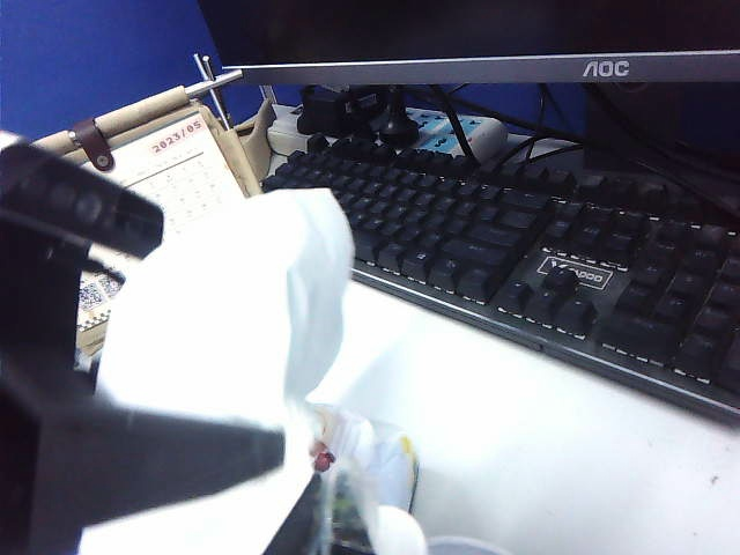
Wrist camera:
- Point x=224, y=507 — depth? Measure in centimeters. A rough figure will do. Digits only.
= 13
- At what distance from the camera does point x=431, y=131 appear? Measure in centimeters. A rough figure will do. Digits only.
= 50
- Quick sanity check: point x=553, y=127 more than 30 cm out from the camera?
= yes
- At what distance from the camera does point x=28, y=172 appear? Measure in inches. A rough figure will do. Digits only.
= 6
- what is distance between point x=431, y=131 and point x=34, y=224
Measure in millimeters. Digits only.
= 394
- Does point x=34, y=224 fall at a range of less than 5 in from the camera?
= no
